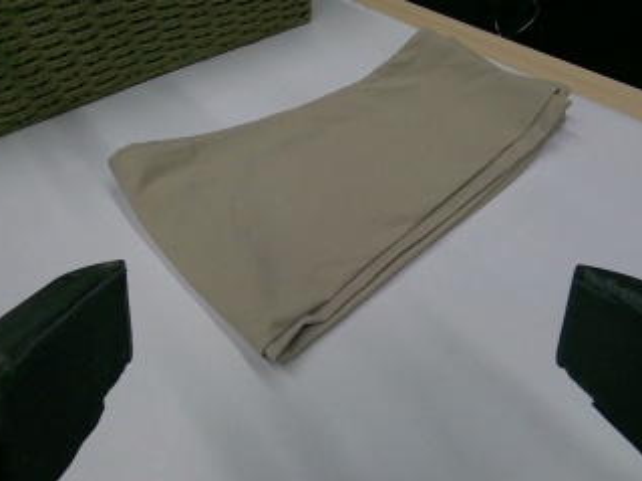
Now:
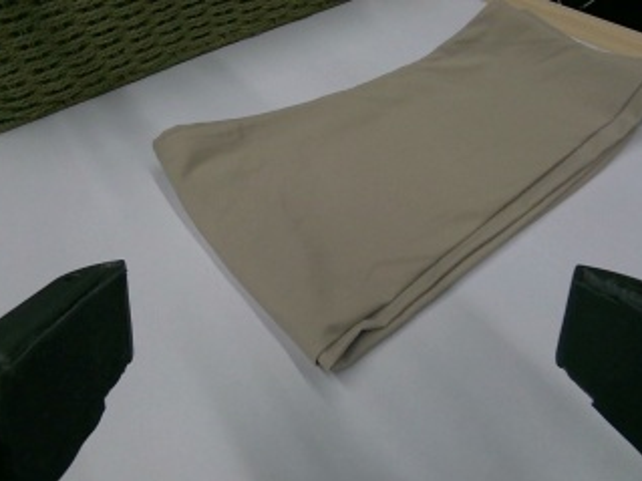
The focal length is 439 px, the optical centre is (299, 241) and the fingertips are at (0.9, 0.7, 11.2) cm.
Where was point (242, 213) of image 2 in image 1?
[194, 224]
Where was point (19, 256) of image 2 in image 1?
out of view
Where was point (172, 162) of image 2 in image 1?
[127, 178]
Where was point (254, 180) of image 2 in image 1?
[206, 193]
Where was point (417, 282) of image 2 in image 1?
[355, 281]
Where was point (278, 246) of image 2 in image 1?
[228, 252]
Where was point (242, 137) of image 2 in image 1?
[194, 154]
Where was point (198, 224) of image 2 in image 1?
[153, 235]
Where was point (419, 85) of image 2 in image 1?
[358, 104]
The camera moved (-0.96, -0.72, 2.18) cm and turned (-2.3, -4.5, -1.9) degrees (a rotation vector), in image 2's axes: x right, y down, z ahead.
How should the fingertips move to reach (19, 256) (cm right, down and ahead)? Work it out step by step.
Same point in image 1: out of view, so can't triangulate
Depth ≈ 25.9 cm
Right of the camera ≈ -16.7 cm
Down from the camera ≈ 0.9 cm
Offset = (right, down, depth) - fingertips = (-16.7, 0.9, 25.9) - (0.9, 0.7, 11.2) = (-17.6, 0.2, 14.7) cm
Would closing now pinch that exact spot? no
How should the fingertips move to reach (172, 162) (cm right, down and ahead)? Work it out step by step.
Same point in image 1: (127, 178)
Lens distortion: small
Corrected for the turn = (127, 178) rotated by (2.3, 4.5, 1.9) degrees = (167, 157)
Shift in x = 167 - 172 = -5 px, too small to triangulate
Depth ≈ 27.7 cm
Right of the camera = (x - centre x) × depth / focal length = (172 - 299) × 27.7 / 439 = -8.0 cm
Down from the camera = (y - centre y) × depth / focal length = (162 - 241) × 27.7 / 439 = -5.0 cm
Offset = (right, down, depth) - fingertips = (-8.0, -5.0, 27.7) - (0.9, 0.7, 11.2) = (-8.9, -5.7, 16.5) cm
Would closing now pinch that exact spot? no
